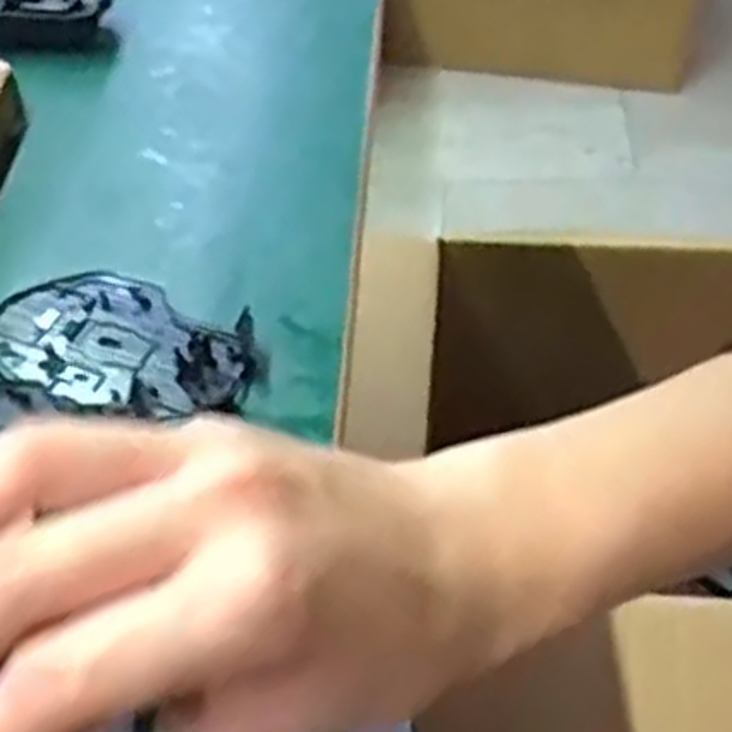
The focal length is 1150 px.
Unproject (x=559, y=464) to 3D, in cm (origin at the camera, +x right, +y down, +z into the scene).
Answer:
(5.4, 2.7, 32.1)

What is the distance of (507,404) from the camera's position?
1078mm

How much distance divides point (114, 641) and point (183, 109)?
426mm

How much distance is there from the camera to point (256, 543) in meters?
0.24

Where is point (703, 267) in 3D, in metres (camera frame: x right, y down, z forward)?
(0.302, -0.089, 1.027)

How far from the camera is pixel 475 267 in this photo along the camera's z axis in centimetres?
103.1

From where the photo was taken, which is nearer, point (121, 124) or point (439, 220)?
point (121, 124)

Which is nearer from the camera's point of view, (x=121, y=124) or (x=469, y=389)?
(x=121, y=124)

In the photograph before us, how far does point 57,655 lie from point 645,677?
56.9cm

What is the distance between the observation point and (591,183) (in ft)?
6.24

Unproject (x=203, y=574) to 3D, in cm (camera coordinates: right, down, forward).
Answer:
(-3.3, 4.2, 23.5)

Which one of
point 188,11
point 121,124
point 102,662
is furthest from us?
point 188,11

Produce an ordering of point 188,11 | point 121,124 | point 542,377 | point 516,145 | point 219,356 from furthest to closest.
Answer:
point 516,145 > point 542,377 > point 188,11 > point 121,124 > point 219,356

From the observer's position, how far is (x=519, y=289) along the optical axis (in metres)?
1.04

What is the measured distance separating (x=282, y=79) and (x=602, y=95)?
1.41 meters

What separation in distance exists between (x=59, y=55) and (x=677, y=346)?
25.30 inches

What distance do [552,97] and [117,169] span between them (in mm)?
1423

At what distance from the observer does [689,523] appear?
306mm

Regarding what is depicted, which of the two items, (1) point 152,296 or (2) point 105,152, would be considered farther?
(2) point 105,152

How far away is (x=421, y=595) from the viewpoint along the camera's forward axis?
0.908 ft

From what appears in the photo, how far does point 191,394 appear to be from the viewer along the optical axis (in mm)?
465

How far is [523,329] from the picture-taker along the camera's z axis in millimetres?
1061

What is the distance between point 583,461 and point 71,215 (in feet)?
1.06
